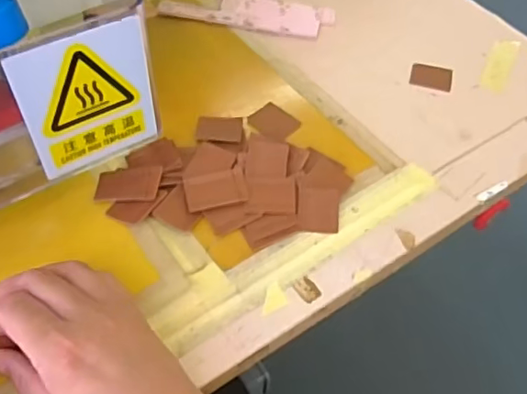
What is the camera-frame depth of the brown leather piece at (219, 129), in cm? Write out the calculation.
Edges: (196, 129), (243, 130)
Physical span across the line of sight ≈ 4.1 cm
Span in pixels = sqrt((243 - 196)^2 + (130 - 129)^2) = 47 px
Focal length ≈ 550 px
Depth = focal length * physical span / span in pixels = 550 * 4.1 / 47 = 48.0 cm
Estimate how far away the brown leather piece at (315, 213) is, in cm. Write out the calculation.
Edges: (318, 188), (318, 232)
Physical span across the line of sight ≈ 3.5 cm
Span in pixels = 232 - 188 = 44 px
Depth = focal length * physical span / span in pixels = 550 * 3.5 / 44 = 43.8 cm
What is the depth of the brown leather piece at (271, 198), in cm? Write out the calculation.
Edges: (249, 195), (296, 195)
Physical span across the line of sight ≈ 3.7 cm
Span in pixels = 296 - 249 = 47 px
Depth = focal length * physical span / span in pixels = 550 * 3.7 / 47 = 43.3 cm
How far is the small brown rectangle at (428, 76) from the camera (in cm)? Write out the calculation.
Edges: (410, 73), (452, 81)
Physical span across the line of sight ≈ 4.2 cm
Span in pixels = sqrt((452 - 410)^2 + (81 - 73)^2) = 43 px
Depth = focal length * physical span / span in pixels = 550 * 4.2 / 43 = 53.7 cm
